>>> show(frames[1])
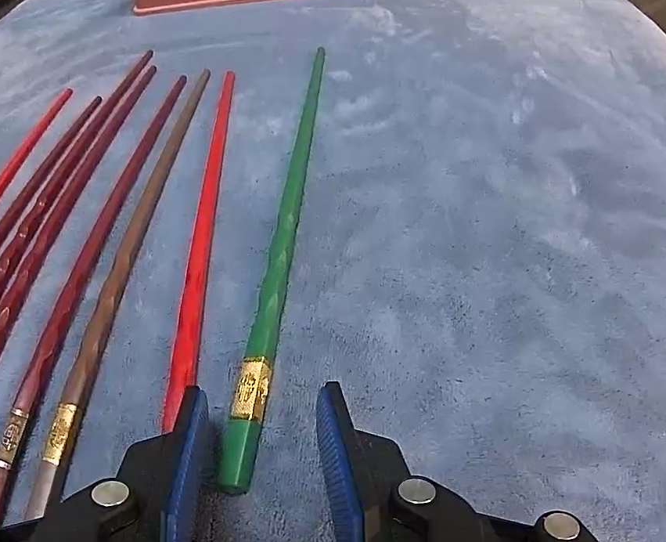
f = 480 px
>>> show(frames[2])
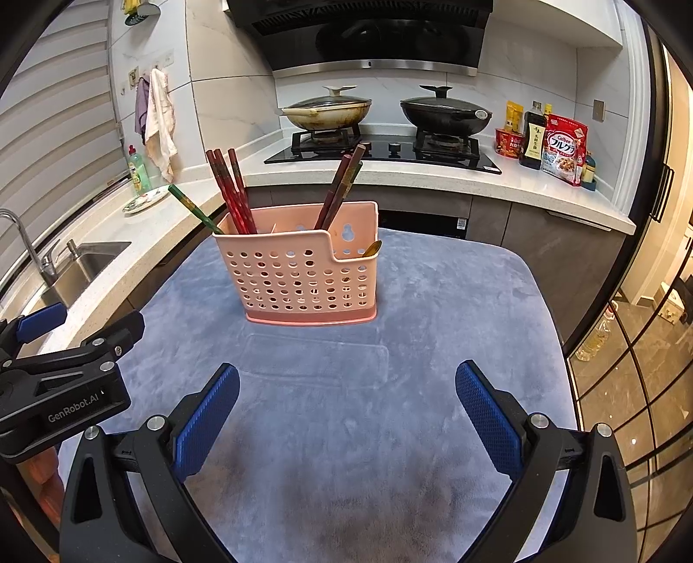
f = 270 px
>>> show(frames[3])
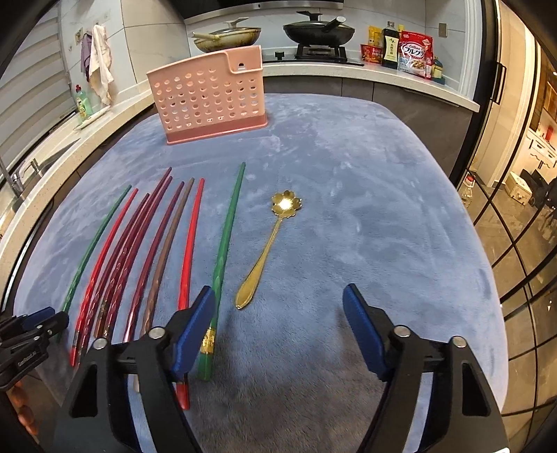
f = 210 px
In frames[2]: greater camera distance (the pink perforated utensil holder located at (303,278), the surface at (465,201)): The surface at (465,201)
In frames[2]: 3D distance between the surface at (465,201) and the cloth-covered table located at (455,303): 41.6 centimeters
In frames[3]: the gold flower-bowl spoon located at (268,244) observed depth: 18.4 centimeters
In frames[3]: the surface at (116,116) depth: 42.3 centimeters
